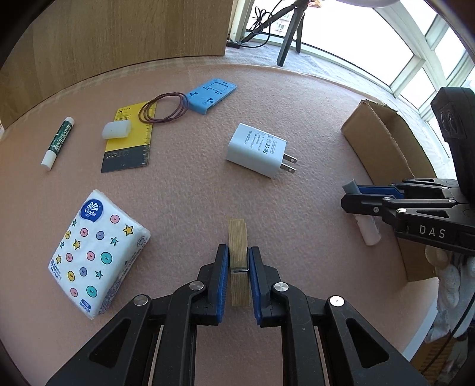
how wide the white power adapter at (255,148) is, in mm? roughly 46mm
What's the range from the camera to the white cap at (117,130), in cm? About 13.9cm from the camera.
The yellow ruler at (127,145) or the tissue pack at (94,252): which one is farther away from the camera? Probably the yellow ruler.
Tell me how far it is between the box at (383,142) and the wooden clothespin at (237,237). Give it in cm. I get 20.8cm.
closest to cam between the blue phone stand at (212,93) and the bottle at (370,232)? The bottle is the nearer one.
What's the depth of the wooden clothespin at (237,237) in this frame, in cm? The camera is 12.2cm from the wooden clothespin at (237,237).
